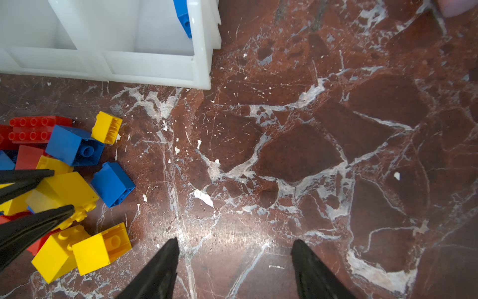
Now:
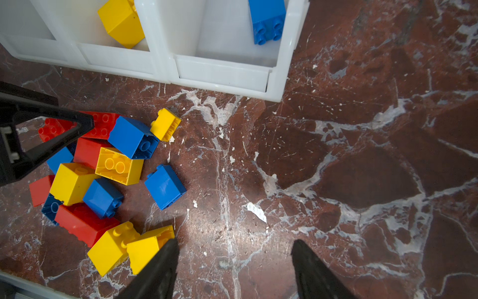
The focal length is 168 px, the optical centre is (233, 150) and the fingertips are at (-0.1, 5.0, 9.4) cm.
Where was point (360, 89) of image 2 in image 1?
[286, 73]
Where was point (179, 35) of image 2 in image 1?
[108, 33]
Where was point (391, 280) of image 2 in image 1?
[326, 244]
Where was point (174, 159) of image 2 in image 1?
[121, 156]
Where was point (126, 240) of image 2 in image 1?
[73, 242]
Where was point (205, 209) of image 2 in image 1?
[155, 201]
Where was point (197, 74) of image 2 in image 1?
[128, 68]
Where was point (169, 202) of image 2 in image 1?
[116, 199]
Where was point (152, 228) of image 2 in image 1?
[105, 228]
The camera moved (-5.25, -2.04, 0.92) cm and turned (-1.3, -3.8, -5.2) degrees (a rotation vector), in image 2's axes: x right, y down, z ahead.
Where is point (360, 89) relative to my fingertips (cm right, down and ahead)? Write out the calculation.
In image 1: (286, 73)
Lens distortion: small
With the camera's turn undone = (286, 73) rotated by (1.3, 3.8, 5.2) degrees = (306, 72)
Shift in x = 306 − 360 = -54 px
Pixels from centre = 306 − 233 = 73 px
Depth = (focal length × move right − pixels from centre × move ahead) / shift = (168 × (-5.25) − 73 × 0.92) / (-54) = (-882 − 67.16) / (-54) = -949.16 / (-54) = 17.6 cm
Right of the camera ≈ 13.4 cm
Down from the camera ≈ -5.9 cm
From the fingertips = (right, down, depth) − fingertips = (13.4, -5.9, 17.6) − (-0.1, 5.0, 9.4) = (13.5, -10.9, 8.2) cm
Between the fingers? no
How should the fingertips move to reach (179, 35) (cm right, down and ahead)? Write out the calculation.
In image 1: (108, 33)
Lens distortion: small
With the camera's turn undone = (108, 33) rotated by (1.3, 3.8, 5.2) degrees = (133, 22)
Shift in x = 133 − 179 = -46 px
Pixels from centre = 133 − 233 = -100 px
Depth = (focal length × move right − pixels from centre × move ahead) / shift = (168 × (-5.25) − (-100) × 0.92) / (-46) = (-882 − (-92)) / (-46) = -790 / (-46) = 17.2 cm
Right of the camera ≈ -5.5 cm
Down from the camera ≈ -11.0 cm
From the fingertips = (right, down, depth) − fingertips = (-5.5, -11.0, 17.2) − (-0.1, 5.0, 9.4) = (-5.4, -16.0, 7.8) cm
Between the fingers? no
